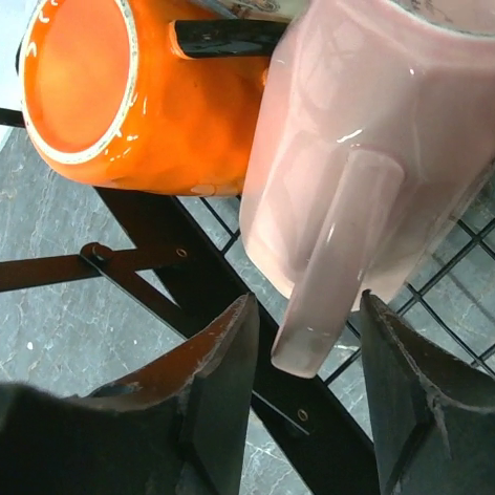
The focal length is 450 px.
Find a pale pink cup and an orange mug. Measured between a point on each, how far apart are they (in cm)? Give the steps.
Pale pink cup: at (400, 81), depth ≈ 11.1 cm
Orange mug: at (141, 110), depth ≈ 15.8 cm
Gap across the image ≈ 8.2 cm
Depth gap = 15.8 − 11.1 = 4.7 cm
Distance = √(gap across the image² + depth gap²) = √(8.2² + 4.7²) = 9.5 cm
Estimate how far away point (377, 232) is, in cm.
12.5
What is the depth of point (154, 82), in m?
0.156
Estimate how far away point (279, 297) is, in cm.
25.5
